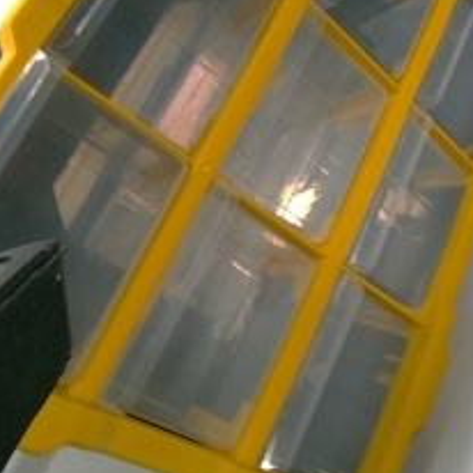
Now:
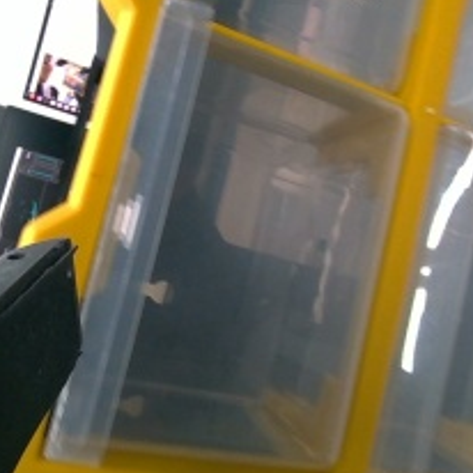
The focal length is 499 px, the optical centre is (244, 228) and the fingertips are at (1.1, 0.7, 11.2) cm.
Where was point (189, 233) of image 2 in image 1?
[12, 196]
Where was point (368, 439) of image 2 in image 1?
[97, 381]
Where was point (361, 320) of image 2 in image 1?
[115, 296]
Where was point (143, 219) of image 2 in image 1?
out of view
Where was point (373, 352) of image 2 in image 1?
[118, 326]
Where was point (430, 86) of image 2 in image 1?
[211, 155]
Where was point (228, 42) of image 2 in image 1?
[76, 86]
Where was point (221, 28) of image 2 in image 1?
[73, 77]
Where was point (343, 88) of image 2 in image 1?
[150, 138]
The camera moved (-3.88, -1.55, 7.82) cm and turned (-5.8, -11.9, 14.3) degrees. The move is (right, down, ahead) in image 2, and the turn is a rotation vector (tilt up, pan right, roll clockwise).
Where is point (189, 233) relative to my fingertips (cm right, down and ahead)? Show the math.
Match in image 1: (12, 196)
Lens distortion: small
Corrected for the turn = (12, 196) rotated by (5.8, 11.9, -14.3) degrees = (120, 192)
Shift in x = 120 - 189 = -69 px
Pixels from centre = 120 - 244 = -124 px
Depth = (focal length * move right - pixels from centre * move ahead) / shift = (499 * (-3.88) - (-124) * 7.82) / (-69) = (-1936.12 - (-969.68)) / (-69) = -966.44 / (-69) = 14.0 cm
Right of the camera = (x - centre x) * depth / focal length = (189 - 244) * 14.0 / 499 = -1.5 cm
Down from the camera = (y - centre y) * depth / focal length = (233 - 228) * 14.0 / 499 = 0.1 cm
From the fingertips = (right, down, depth) - fingertips = (-1.5, 0.1, 14.0) - (1.1, 0.7, 11.2) = (-2.6, -0.6, 2.8) cm
Would closing now pinch that exact spot? no
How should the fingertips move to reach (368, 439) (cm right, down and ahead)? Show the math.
Match in image 1: (97, 381)
Lens distortion: small
Corrected for the turn = (97, 381) rotated by (5.8, 11.9, -14.3) degrees = (239, 341)
Shift in x = 239 - 368 = -129 px
Pixels from centre = 239 - 244 = -5 px
Depth = (focal length * move right - pixels from centre * move ahead) / shift = (499 * (-3.88) - (-5) * 7.82) / (-129) = (-1936.12 - (-39.1)) / (-129) = -1897.02 / (-129) = 14.7 cm
Right of the camera = (x - centre x) * depth / focal length = (368 - 244) * 14.7 / 499 = 3.7 cm
Down from the camera = (y - centre y) * depth / focal length = (439 - 228) * 14.7 / 499 = 6.2 cm
From the fingertips = (right, down, depth) - fingertips = (3.7, 6.2, 14.7) - (1.1, 0.7, 11.2) = (2.6, 5.5, 3.5) cm
Would closing now pinch that exact spot? no
